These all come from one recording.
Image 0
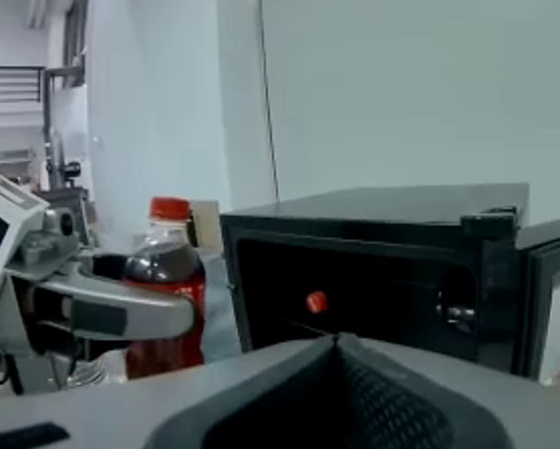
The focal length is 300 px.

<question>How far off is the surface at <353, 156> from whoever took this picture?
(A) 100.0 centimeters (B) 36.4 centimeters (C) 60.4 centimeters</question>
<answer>A</answer>
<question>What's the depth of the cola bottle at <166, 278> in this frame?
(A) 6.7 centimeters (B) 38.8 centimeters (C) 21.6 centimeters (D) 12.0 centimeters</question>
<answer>C</answer>
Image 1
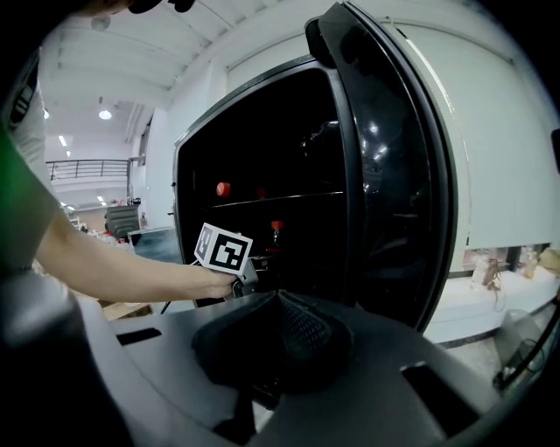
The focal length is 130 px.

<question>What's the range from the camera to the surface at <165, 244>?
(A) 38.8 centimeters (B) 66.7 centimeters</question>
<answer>B</answer>
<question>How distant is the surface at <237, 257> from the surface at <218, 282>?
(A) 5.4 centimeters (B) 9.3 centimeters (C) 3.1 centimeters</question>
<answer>A</answer>
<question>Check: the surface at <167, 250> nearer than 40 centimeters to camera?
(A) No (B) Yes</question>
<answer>A</answer>
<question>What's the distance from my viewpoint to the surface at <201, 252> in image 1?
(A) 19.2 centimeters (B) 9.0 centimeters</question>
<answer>A</answer>
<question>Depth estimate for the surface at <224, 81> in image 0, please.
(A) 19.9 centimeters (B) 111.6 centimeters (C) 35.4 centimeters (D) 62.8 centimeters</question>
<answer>B</answer>
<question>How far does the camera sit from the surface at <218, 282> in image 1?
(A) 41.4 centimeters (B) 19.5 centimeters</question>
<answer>B</answer>
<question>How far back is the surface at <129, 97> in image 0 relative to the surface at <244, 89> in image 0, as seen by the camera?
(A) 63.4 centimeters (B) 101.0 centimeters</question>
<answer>A</answer>
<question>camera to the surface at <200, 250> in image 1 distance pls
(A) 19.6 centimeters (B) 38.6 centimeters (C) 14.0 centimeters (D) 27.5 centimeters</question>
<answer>A</answer>
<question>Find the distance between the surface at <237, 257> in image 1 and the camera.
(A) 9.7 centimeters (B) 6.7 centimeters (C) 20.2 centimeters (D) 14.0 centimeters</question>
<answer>C</answer>
